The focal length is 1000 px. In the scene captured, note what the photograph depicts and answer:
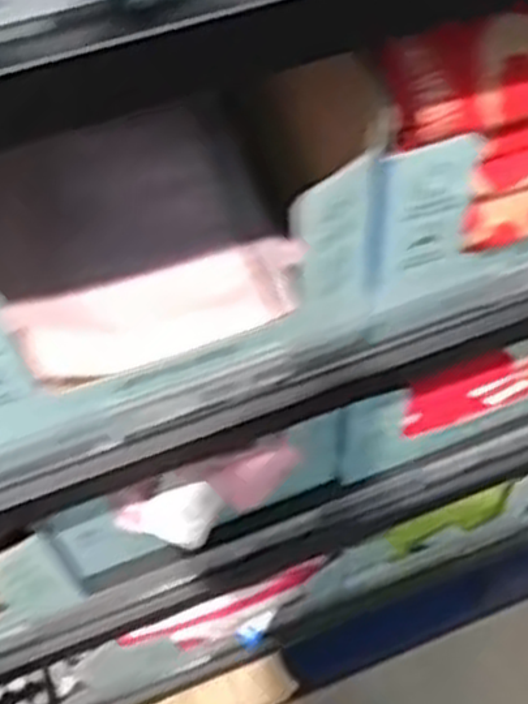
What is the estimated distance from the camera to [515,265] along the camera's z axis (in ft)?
1.657

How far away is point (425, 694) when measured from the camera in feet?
4.529

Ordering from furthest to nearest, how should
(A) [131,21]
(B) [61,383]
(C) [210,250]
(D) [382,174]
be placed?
(C) [210,250], (B) [61,383], (D) [382,174], (A) [131,21]

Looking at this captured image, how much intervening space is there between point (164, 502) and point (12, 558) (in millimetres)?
105

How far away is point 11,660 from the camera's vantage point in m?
0.768

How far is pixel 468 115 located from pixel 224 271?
15.2 cm

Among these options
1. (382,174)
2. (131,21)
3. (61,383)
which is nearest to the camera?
(131,21)

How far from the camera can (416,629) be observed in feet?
4.132

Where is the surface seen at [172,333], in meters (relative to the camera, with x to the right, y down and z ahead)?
(-0.042, -0.010, 0.471)

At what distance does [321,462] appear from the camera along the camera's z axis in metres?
0.772

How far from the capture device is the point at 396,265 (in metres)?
0.466

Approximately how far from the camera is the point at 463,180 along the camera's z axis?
1.372 feet

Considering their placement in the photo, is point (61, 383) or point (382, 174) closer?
point (382, 174)

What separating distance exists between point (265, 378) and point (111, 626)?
34.8cm

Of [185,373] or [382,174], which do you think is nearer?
[382,174]

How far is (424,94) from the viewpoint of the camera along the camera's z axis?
382 mm

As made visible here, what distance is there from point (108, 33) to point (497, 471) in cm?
59.9

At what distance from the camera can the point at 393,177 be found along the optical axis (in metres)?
0.405

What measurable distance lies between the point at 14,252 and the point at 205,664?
1.846 feet

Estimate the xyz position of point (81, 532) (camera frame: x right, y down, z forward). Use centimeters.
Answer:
(-11.9, 11.7, 68.7)

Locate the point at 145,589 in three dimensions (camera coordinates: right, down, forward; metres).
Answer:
(-0.085, 0.170, 0.756)

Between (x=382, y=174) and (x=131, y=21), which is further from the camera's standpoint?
(x=382, y=174)

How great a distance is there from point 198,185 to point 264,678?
31.96 inches
